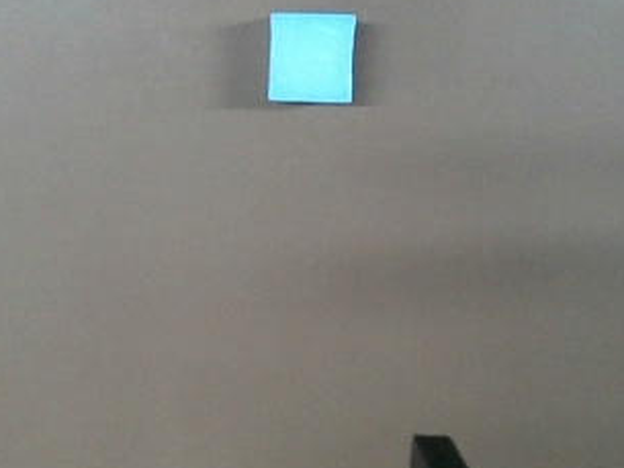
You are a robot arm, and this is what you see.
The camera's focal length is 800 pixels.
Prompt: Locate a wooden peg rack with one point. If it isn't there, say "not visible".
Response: not visible

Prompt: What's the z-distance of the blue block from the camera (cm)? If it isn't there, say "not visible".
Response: About 55.7 centimeters from the camera.

